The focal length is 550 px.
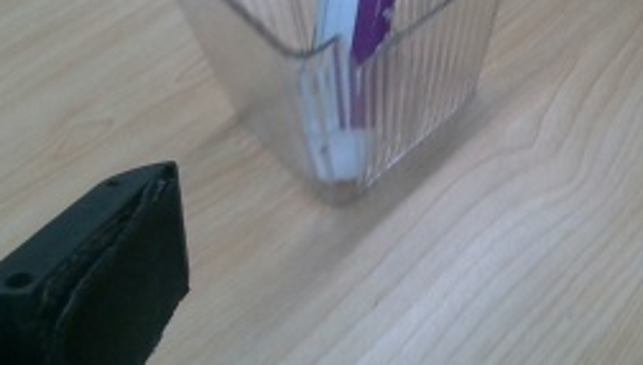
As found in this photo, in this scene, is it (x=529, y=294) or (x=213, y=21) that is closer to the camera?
(x=213, y=21)

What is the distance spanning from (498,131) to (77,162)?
205mm

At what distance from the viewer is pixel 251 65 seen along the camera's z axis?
0.192 meters

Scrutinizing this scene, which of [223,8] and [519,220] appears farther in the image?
[519,220]

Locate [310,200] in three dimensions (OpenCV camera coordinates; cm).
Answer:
(-0.5, 0.8, 25.3)

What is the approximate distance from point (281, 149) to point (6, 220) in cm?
13.2

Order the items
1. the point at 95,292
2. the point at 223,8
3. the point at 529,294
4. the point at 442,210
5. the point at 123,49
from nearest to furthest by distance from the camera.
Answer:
the point at 95,292, the point at 223,8, the point at 529,294, the point at 442,210, the point at 123,49

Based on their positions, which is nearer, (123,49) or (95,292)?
(95,292)

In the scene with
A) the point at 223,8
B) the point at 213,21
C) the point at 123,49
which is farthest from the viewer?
the point at 123,49

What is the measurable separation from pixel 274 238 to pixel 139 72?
0.129 metres

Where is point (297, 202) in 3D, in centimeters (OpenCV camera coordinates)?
(-1.0, 0.9, 25.3)

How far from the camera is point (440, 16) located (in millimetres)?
192

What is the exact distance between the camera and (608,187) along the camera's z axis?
240mm

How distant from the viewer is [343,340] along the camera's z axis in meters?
0.220

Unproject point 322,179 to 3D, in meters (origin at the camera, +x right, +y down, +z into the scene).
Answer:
(0.001, -0.001, 0.228)

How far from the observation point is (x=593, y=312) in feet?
0.702

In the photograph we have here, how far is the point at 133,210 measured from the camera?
7.7 cm

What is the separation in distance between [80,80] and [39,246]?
264 mm

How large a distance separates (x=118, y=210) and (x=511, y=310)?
0.182 m

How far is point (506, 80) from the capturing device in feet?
0.908

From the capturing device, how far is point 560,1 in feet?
0.992

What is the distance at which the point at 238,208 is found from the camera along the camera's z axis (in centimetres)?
25.5

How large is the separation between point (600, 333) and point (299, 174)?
0.139 m
